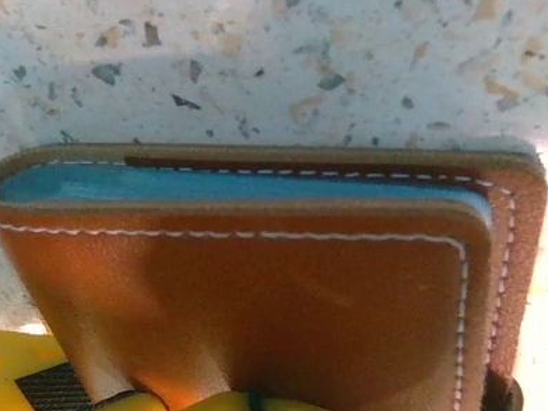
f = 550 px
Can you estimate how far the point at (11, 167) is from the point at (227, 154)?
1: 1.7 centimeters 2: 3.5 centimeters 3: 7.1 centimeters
2

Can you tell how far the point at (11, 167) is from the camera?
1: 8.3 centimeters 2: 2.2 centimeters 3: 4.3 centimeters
1

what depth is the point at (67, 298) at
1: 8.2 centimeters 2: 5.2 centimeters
1

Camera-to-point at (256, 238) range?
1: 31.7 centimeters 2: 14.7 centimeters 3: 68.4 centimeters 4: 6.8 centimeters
4

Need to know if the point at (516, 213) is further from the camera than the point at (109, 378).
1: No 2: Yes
1

